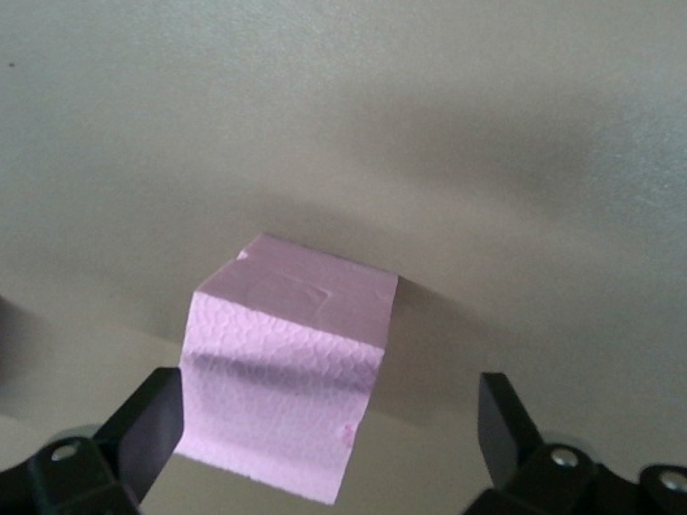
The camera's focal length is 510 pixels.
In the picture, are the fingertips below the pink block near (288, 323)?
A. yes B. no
A

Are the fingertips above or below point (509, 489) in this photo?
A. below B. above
B

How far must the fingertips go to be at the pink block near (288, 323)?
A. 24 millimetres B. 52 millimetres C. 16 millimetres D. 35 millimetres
D

